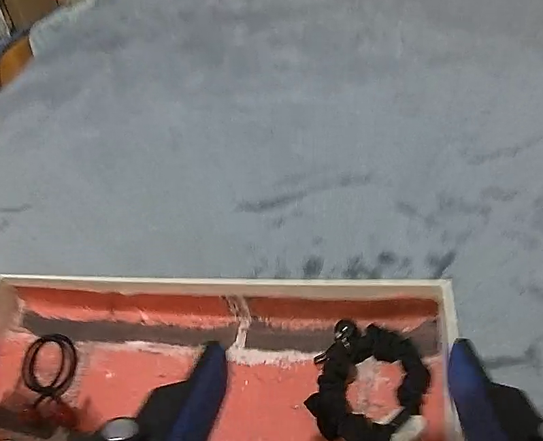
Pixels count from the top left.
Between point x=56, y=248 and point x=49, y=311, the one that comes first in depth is point x=49, y=311.
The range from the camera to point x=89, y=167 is forty-three centimetres.
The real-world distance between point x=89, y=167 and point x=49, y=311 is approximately eighteen centimetres.
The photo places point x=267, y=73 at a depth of forty-eight centimetres.
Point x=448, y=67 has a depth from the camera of forty-two centimetres.
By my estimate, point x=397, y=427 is eighteen centimetres from the camera.
